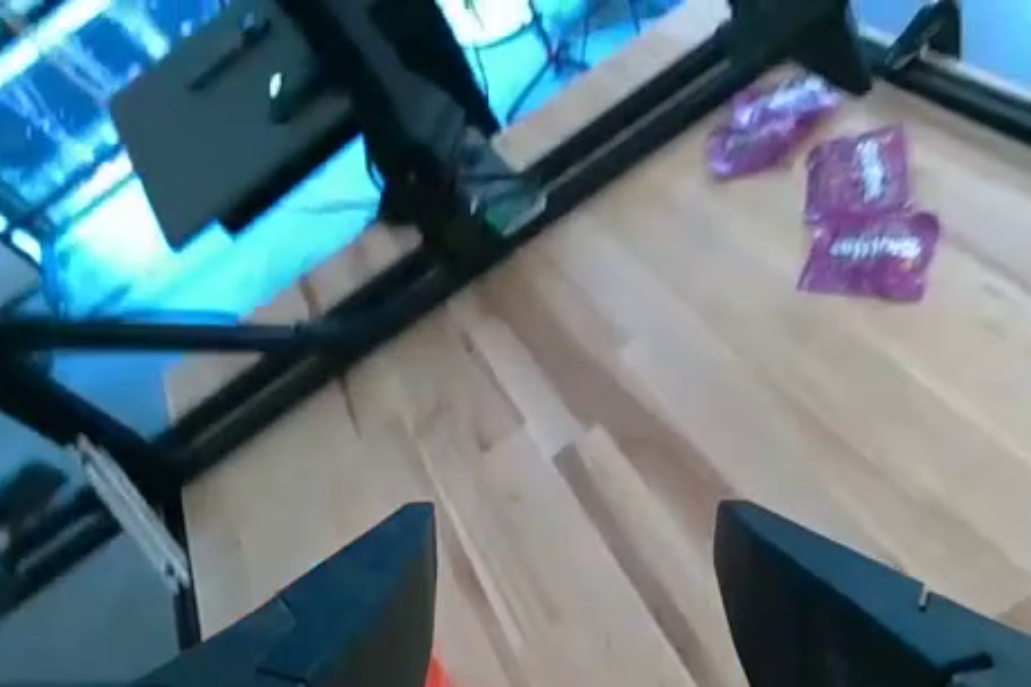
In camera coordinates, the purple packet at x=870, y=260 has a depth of 51cm.
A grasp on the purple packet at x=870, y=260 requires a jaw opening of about 8cm.
